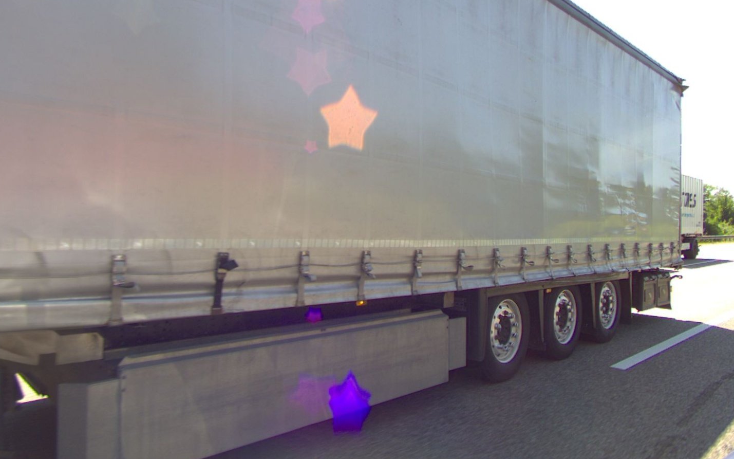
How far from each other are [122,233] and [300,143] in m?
1.15

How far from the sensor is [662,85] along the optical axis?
26.5 feet

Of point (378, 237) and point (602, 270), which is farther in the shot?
point (602, 270)

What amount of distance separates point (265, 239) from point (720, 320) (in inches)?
332

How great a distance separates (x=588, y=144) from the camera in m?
6.26

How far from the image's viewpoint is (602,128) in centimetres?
654

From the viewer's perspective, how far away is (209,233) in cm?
258

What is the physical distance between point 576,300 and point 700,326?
3057mm

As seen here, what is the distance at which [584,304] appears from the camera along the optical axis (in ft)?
21.1

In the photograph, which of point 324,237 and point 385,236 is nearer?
point 324,237

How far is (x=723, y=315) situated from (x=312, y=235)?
28.6ft

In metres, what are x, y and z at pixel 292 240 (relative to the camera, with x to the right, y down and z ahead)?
(-0.43, 0.06, 2.90)

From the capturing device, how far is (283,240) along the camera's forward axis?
2.82m

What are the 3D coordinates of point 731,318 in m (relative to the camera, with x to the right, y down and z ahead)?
(5.73, 1.36, 8.83)

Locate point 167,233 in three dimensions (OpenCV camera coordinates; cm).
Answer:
(-97, 2, 237)

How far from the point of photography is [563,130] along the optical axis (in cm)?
573

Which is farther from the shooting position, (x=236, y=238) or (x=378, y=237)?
(x=378, y=237)

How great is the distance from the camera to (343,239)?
3.21 meters

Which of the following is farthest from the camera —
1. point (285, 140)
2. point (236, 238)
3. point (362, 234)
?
point (362, 234)

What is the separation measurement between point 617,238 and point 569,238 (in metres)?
1.63

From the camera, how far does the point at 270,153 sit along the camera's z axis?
288 centimetres

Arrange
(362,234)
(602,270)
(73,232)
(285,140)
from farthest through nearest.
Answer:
(602,270) > (362,234) > (285,140) > (73,232)

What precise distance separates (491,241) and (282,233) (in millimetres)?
2306
